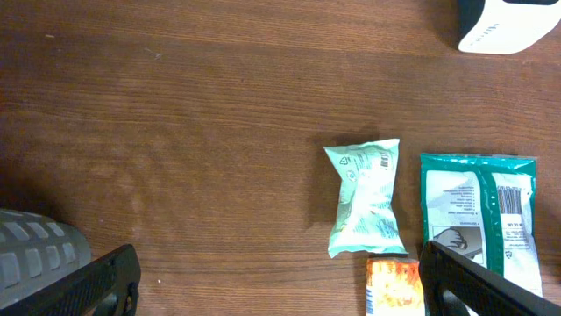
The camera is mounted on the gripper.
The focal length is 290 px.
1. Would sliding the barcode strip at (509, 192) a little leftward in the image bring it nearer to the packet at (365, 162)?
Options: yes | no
yes
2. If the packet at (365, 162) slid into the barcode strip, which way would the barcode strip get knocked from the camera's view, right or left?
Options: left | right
right
